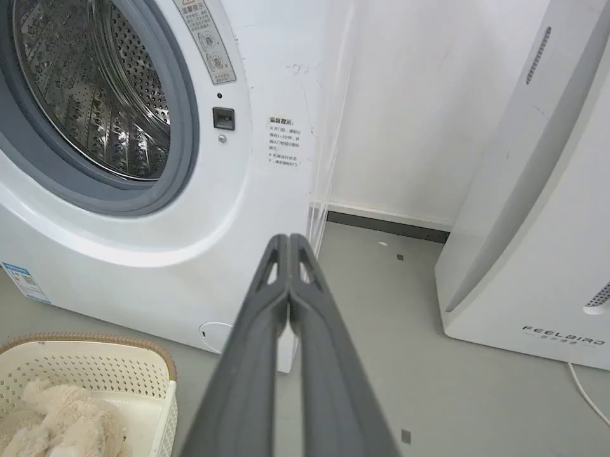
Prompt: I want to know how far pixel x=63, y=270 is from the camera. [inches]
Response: Approximately 20.8 inches.

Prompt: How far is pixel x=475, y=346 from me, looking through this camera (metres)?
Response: Approximately 0.682 metres.

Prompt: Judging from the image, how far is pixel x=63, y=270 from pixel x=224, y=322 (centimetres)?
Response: Approximately 31.0 centimetres.

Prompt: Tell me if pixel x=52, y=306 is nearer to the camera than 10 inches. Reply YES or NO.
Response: NO.

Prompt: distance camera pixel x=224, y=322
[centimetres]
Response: Approximately 51.2 centimetres.

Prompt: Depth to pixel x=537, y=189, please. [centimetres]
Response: Approximately 47.5 centimetres.

